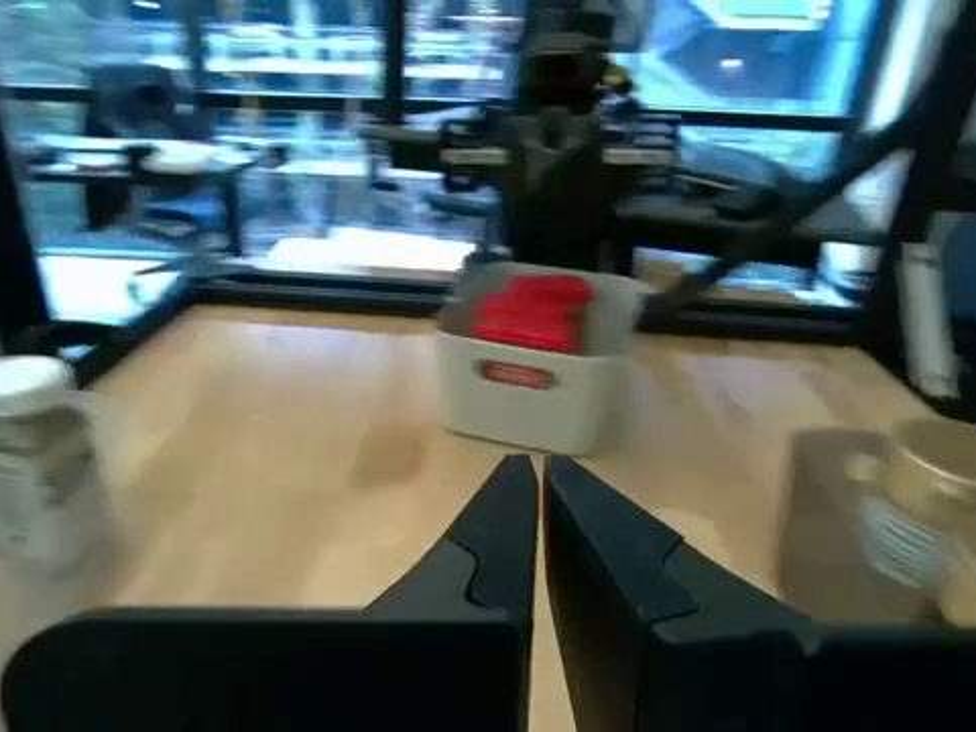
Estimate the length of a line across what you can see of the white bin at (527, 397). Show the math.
True size ~ 13.3 cm
Opposite edges: (438, 334), (627, 372)
Size in pixels = sqrt((627 - 438)**2 + (372 - 334)**2) = 193 px
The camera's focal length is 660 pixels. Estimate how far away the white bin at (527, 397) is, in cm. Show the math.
Distance from the camera = focal length * true size / size in pixels = 660 * 13.3 / 193 = 45.5 cm
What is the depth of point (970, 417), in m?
0.547
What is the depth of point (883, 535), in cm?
28.7
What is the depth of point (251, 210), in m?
2.421
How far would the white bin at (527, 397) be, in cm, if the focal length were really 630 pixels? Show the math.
Distance from the camera = focal length * true size / size in pixels = 630 * 13.3 / 193 = 43.4 cm
